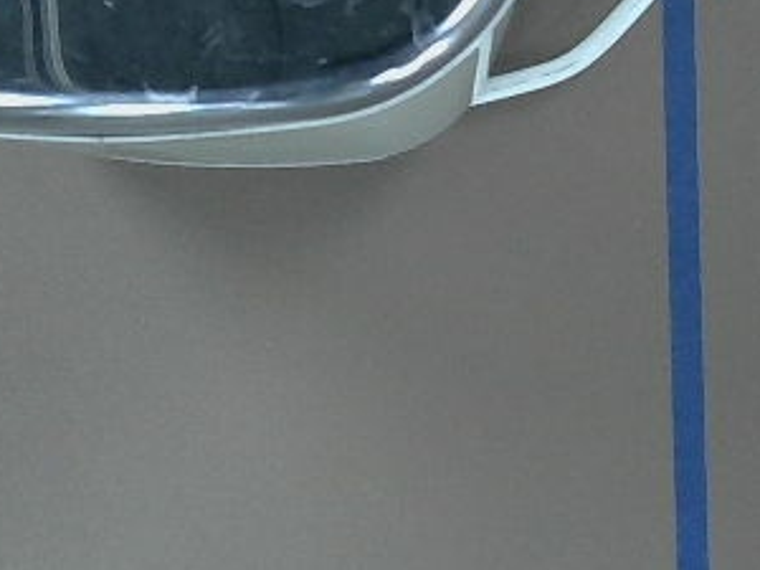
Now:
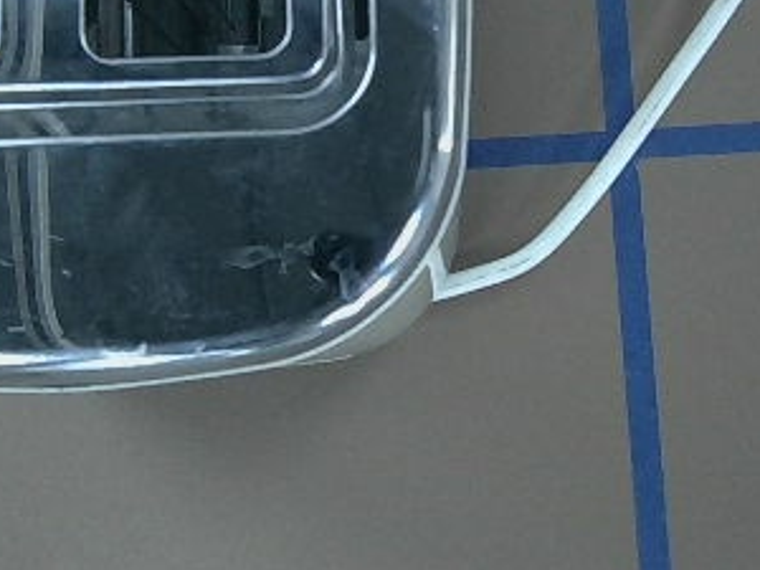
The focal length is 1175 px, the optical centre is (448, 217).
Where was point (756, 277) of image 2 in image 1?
out of view
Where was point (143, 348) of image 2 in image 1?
[192, 92]
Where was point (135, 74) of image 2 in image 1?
out of view
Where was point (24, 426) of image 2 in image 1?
[39, 222]
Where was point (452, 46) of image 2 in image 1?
out of view
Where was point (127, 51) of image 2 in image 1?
out of view
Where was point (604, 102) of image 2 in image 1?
out of view
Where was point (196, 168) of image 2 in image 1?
out of view
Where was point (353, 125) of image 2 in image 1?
out of view
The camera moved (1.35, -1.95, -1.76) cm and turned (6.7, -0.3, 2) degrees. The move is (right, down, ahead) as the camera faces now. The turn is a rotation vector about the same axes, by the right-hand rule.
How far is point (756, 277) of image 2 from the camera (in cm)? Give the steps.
In image 1: out of view, so can't triangulate
Depth ~ 38.7 cm
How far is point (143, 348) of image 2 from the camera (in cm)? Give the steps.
In image 1: (192, 92)
Lens distortion: small
Corrected for the turn = (192, 92) rotated by (-6.7, 0.3, -2) degrees = (198, 239)
Shift in y = 239 - 348 = -109 px
Pixels from centre = 239 - 217 = 22 px
Depth = (focal length * move down - pixels from centre * move ahead) / shift = (1175 * (-1.95) - 22 * (-1.76)) / (-109) = (-2291.25 - (-38.72)) / (-109) = -2252.53 / (-109) = 20.7 cm
